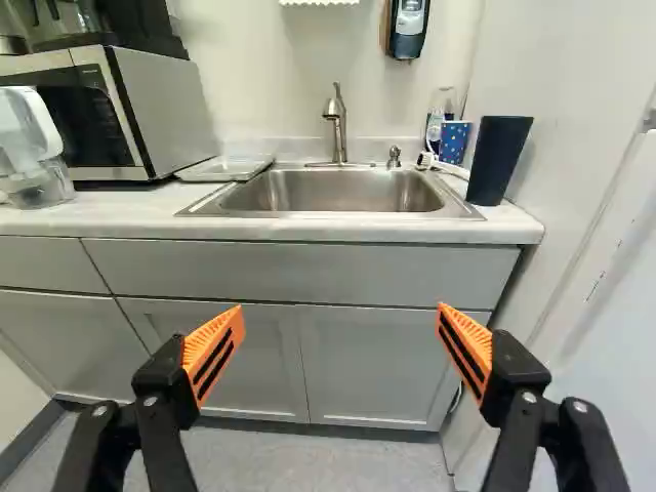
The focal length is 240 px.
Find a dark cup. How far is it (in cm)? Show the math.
Position in the image: (499, 154)
Endpoints: (487, 205), (507, 116)
Apparent span = sqrt((507 - 487)**2 + (205 - 116)**2) = 91 px
Real span ~ 16.7 cm
Distance from the camera = focal length * real span / apparent span = 240 * 16.7 / 91 = 44.0 cm
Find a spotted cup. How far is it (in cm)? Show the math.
Position in the image: (453, 140)
Endpoints: (441, 140), (466, 144)
Apparent span = sqrt((466 - 441)**2 + (144 - 140)**2) = 25 px
Real span ~ 8.0 cm
Distance from the camera = focal length * real span / apparent span = 240 * 8.0 / 25 = 76.8 cm
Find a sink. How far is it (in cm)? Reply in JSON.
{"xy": [337, 191], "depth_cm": 88.5}
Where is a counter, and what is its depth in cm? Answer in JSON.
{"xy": [123, 215], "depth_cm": 51.9}
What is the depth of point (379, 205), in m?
0.890
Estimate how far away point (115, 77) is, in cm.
52.3
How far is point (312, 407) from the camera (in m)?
0.834
